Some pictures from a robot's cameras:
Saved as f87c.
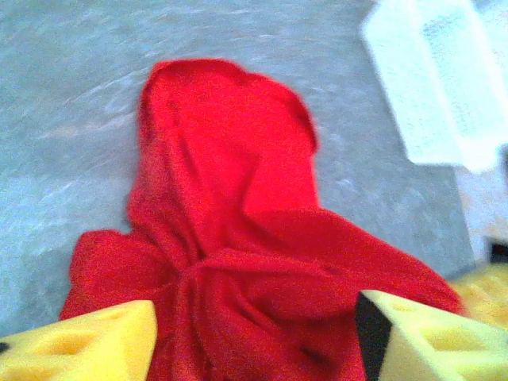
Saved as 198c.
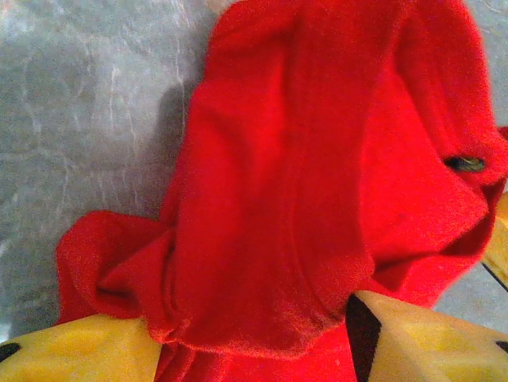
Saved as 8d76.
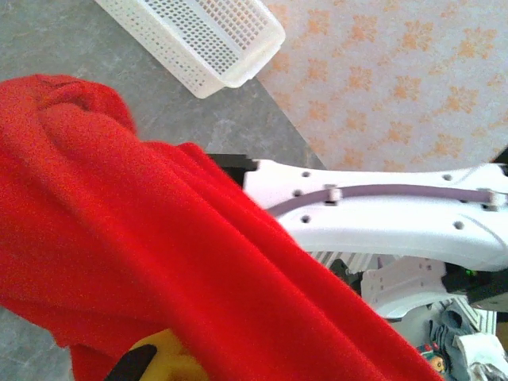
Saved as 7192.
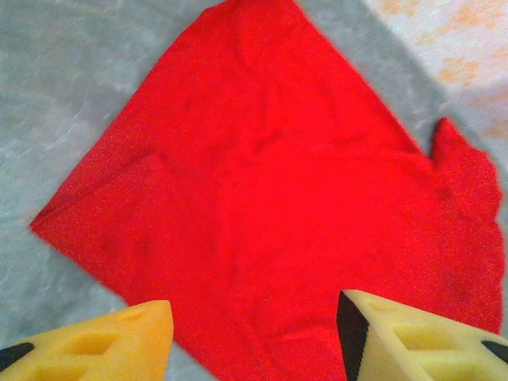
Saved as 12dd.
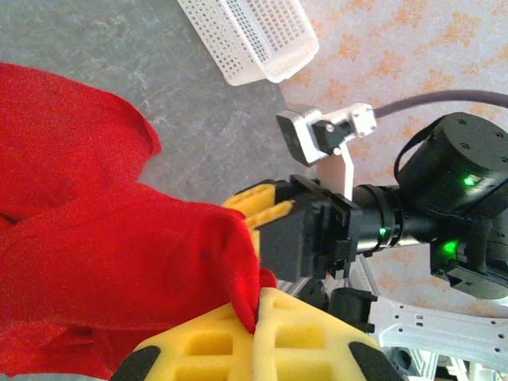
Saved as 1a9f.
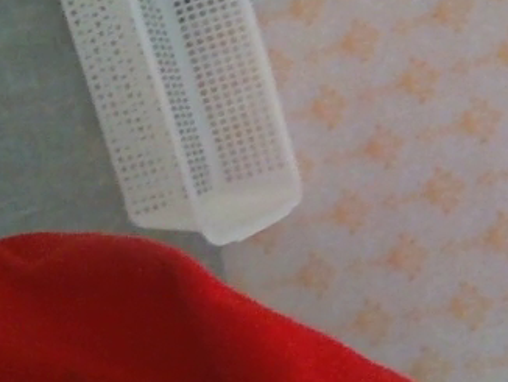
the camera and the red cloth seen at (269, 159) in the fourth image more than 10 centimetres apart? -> yes
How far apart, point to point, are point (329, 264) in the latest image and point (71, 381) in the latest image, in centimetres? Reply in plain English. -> Somewhere around 70.5 centimetres.
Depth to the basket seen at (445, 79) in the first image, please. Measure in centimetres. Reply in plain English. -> Roughly 66.4 centimetres from the viewpoint.
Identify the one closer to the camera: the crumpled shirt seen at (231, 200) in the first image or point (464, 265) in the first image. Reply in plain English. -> The crumpled shirt seen at (231, 200) in the first image, by the look of it.
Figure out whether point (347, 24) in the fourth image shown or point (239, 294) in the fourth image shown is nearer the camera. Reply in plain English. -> Point (239, 294) in the fourth image shown is nearer the lens.
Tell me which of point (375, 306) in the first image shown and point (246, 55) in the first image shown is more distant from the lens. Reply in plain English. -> Point (246, 55) in the first image shown, I'd say.
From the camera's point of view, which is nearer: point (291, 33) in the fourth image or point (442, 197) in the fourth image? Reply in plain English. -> Closer: point (291, 33) in the fourth image
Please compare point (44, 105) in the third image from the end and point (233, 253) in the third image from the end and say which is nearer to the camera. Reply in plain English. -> Point (44, 105) in the third image from the end, by the look of it.
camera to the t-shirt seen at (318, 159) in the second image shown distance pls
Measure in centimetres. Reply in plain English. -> The t-shirt seen at (318, 159) in the second image shown sits about 9.7 centimetres away.
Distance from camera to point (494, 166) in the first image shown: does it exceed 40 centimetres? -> yes
